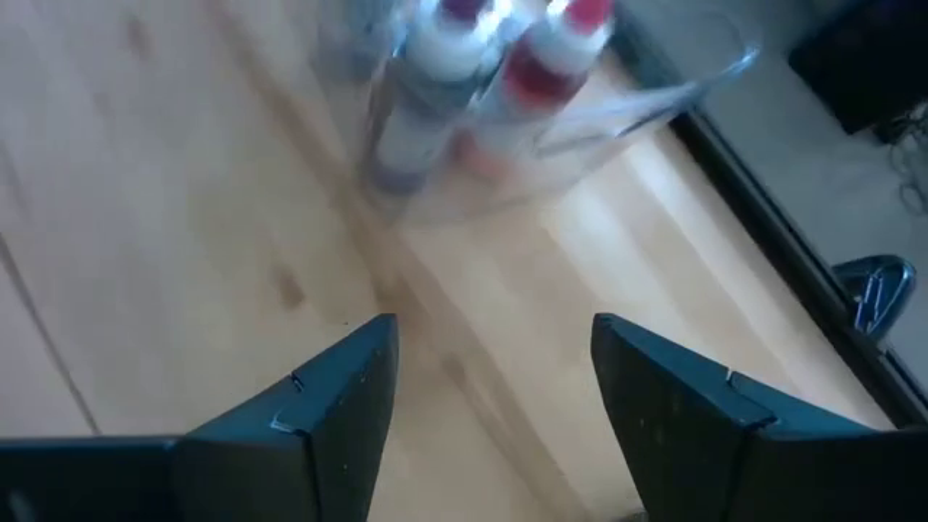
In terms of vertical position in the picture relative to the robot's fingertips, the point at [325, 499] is further down.
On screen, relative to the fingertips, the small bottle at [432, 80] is higher.
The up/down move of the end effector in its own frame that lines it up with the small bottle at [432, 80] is 0.057 m up.
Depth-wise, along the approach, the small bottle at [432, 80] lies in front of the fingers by 0.086 m.
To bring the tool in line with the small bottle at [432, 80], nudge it left.
